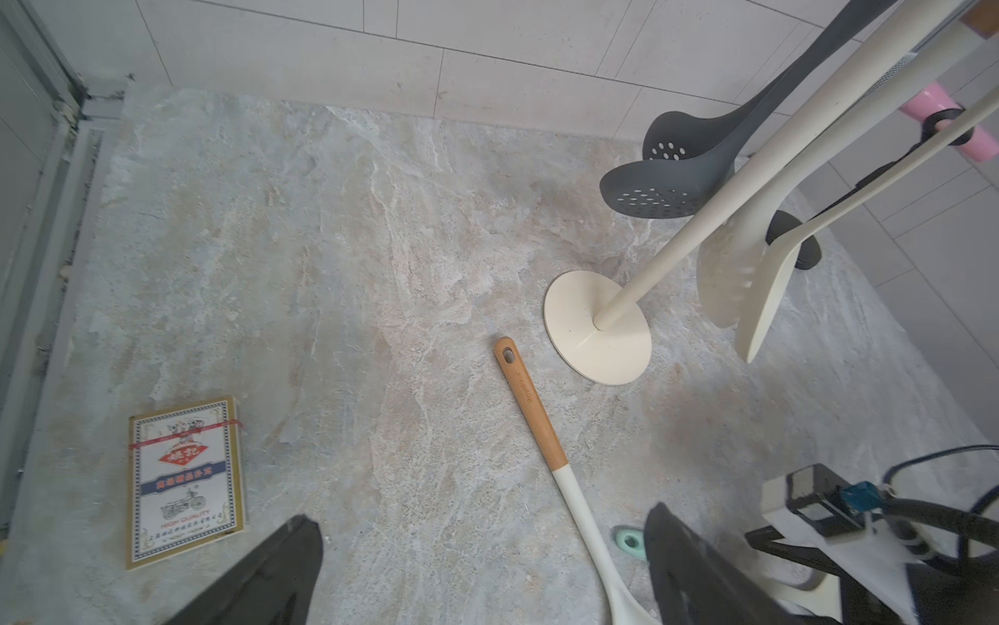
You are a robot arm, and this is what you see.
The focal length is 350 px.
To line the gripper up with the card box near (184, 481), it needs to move 19.4 centimeters left.
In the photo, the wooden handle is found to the right of the gripper.
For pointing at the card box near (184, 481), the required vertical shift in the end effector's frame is down.
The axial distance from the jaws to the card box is 9.7 centimeters.
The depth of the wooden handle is 32.0 centimeters.
